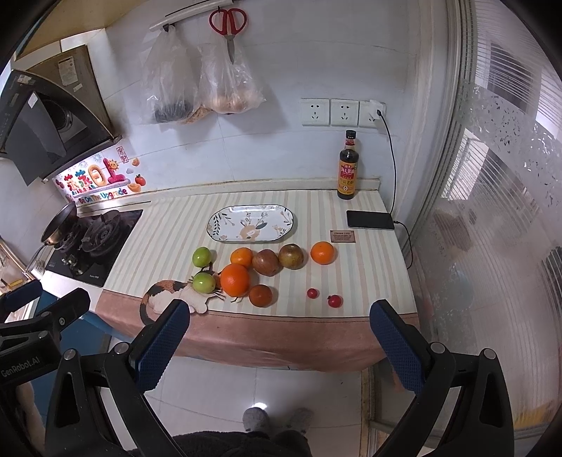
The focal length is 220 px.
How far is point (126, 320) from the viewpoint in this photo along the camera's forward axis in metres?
0.507

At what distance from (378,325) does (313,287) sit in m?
0.446

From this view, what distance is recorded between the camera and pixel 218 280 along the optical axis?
58.1 cm

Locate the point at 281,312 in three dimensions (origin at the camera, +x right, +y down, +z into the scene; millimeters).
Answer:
(6, 176, 503)

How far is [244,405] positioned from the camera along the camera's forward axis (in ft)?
3.059

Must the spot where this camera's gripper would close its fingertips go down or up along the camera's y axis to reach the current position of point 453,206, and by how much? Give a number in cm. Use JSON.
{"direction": "up", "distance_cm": 12.7}

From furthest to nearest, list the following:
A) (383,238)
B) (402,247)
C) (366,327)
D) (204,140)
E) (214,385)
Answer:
(214,385) > (402,247) > (204,140) > (383,238) > (366,327)

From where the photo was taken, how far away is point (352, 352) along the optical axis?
43.4 centimetres

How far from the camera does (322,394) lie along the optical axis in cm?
94.2

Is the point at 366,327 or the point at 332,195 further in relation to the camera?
the point at 332,195

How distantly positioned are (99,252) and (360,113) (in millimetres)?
1103

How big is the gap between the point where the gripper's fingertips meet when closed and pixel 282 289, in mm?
425

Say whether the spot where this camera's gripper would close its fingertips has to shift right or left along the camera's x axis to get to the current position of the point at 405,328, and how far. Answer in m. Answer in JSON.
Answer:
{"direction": "right", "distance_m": 0.057}

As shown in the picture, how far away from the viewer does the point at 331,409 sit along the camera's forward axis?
87.6 cm

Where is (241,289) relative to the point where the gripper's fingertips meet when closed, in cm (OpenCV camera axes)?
(-9.2, 8.4, 38.1)

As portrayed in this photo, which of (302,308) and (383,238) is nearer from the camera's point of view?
(302,308)

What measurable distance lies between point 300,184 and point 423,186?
0.440m

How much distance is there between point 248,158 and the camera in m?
0.729

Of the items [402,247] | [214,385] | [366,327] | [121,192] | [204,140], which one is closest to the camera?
[366,327]

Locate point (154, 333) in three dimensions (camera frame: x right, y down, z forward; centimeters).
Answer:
(-5.5, 4.2, 7.8)

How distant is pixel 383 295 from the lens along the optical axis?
1.637 feet

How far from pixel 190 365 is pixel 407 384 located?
1.386m

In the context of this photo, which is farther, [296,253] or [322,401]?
[322,401]

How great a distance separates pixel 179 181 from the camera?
0.819 meters

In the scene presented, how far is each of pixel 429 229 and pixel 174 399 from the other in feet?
5.066

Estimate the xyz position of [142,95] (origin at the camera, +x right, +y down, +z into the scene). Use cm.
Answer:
(-38.5, -40.3, 42.0)

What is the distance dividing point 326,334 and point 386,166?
60.7 cm
